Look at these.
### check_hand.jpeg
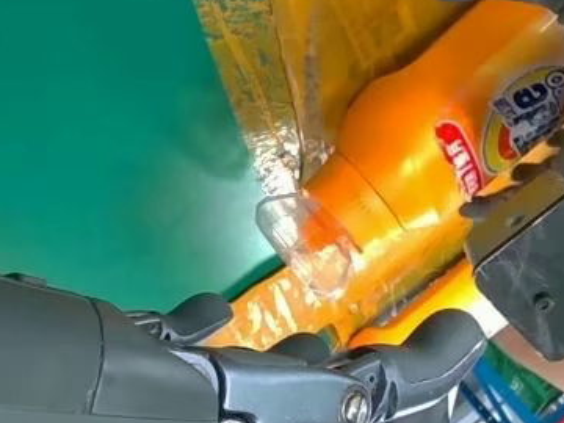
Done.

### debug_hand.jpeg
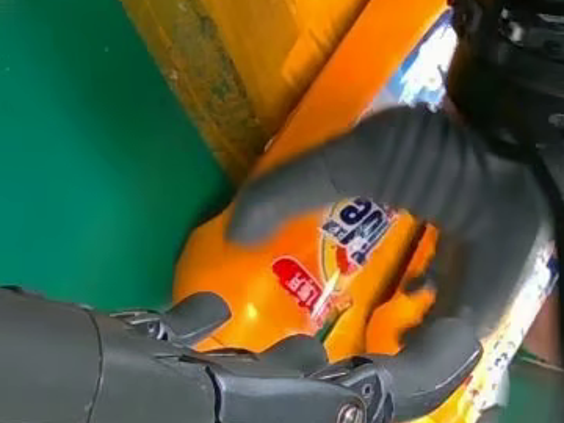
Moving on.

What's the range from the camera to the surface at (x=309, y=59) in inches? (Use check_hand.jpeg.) 10.7 in
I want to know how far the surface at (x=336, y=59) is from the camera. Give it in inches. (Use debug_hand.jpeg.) 12.4 in
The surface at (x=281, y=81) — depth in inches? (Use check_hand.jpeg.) 10.8 in
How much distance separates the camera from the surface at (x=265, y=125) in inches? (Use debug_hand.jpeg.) 12.2 in
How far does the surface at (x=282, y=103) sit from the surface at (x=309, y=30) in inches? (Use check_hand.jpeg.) 1.4 in
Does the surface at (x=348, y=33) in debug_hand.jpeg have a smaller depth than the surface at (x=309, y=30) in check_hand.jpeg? No
